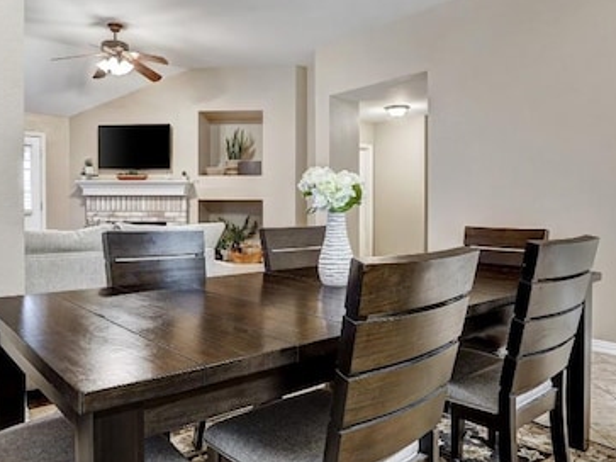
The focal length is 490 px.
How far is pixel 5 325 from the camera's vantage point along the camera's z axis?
1211 mm

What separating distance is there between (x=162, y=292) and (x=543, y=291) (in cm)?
121

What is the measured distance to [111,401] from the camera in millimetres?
817

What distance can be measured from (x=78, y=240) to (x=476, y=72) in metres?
3.55

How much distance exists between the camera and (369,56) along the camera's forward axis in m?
5.45

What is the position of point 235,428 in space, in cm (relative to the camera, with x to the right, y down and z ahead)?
(-19, 51, 130)

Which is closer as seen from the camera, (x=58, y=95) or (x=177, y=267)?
(x=177, y=267)

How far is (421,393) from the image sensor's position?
1.15m

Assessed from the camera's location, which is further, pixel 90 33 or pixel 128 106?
pixel 128 106

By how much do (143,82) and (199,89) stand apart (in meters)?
0.89

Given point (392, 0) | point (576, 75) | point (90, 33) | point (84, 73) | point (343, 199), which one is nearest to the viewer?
point (343, 199)

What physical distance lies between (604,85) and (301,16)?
2.83 meters

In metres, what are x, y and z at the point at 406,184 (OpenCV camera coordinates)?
(1.57, -0.77, 8.16)

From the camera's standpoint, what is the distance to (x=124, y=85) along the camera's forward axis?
23.3 feet

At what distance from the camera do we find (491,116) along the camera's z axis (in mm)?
4341

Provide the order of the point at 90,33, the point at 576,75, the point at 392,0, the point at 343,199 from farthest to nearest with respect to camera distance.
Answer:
the point at 90,33, the point at 392,0, the point at 576,75, the point at 343,199

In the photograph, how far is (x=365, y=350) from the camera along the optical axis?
98cm

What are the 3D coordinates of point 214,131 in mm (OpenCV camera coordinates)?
(-1482, -1563, 7638)

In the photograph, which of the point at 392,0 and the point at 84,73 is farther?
the point at 84,73

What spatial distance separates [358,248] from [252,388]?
6.66m

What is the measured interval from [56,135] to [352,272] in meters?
7.75

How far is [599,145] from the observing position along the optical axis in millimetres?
3724

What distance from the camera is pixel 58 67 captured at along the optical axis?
634 cm
